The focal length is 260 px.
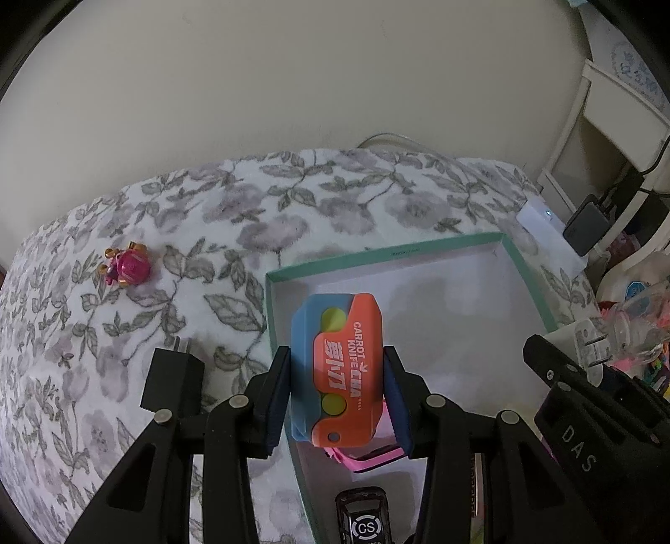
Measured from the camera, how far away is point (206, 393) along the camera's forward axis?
6.82 inches

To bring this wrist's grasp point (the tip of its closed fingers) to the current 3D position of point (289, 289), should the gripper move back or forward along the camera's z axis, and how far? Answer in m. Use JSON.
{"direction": "forward", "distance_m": 0.076}

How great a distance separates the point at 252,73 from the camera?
24.2 centimetres

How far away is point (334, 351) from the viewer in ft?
0.35

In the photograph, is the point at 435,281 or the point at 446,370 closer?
the point at 446,370

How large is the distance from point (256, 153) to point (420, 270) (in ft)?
0.99

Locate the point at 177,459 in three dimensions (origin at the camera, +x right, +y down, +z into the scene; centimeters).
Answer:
(-4.5, 4.9, 5.2)

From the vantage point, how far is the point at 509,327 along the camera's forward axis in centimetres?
19.5

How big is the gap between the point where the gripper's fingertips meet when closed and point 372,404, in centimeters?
3.7

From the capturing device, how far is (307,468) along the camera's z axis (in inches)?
5.76

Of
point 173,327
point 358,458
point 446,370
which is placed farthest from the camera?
point 173,327

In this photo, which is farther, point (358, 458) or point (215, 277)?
point (215, 277)

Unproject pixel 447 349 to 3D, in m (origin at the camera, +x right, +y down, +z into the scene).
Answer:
(0.091, 0.049, 0.188)

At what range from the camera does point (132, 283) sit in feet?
0.69

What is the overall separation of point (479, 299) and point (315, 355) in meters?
0.18

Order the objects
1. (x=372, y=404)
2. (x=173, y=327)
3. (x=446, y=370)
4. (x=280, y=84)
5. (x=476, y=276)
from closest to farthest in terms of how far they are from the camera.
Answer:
(x=372, y=404), (x=446, y=370), (x=173, y=327), (x=476, y=276), (x=280, y=84)

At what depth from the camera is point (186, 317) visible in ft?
0.67

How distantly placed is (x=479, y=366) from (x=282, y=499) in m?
0.18

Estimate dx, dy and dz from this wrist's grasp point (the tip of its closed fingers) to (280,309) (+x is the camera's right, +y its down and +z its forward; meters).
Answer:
(-0.042, -0.017, 0.070)

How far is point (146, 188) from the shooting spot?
0.31 m

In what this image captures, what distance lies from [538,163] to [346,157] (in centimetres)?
41.0

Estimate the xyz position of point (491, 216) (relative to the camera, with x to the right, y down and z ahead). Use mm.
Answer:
(196, -89, 267)

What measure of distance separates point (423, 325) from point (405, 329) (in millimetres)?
16

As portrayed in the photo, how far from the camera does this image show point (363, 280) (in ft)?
0.72

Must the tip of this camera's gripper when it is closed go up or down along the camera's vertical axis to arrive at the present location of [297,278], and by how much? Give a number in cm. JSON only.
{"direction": "up", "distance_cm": 4.2}

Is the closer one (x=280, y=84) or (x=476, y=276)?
(x=476, y=276)

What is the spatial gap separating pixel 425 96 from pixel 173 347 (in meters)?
0.44
